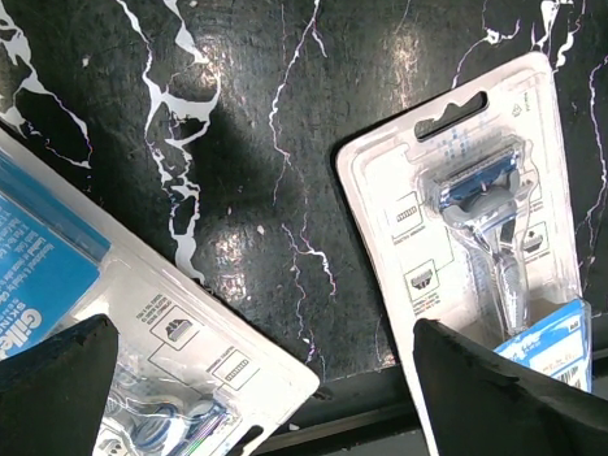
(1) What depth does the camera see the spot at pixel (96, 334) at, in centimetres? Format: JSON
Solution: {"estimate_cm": 12.5}
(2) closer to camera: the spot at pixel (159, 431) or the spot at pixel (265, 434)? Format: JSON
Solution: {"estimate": "spot at pixel (159, 431)"}
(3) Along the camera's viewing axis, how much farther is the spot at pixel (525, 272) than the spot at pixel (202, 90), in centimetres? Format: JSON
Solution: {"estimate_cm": 7.1}
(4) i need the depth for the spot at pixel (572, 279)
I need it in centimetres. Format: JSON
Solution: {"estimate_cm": 26.5}
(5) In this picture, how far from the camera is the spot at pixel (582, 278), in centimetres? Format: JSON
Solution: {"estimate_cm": 27.7}
